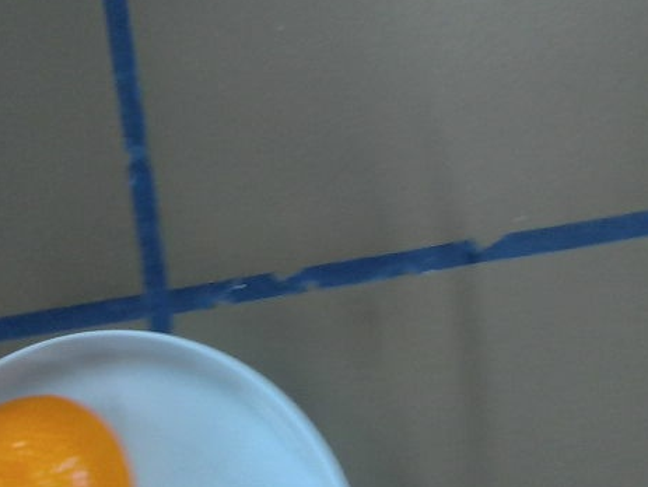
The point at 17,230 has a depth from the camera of 26.6 centimetres.
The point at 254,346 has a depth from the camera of 25.8 centimetres.
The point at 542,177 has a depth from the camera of 25.4 centimetres.
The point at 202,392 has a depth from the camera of 24.9 centimetres.
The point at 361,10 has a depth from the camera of 26.0 centimetres.
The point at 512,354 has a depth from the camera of 25.3 centimetres.
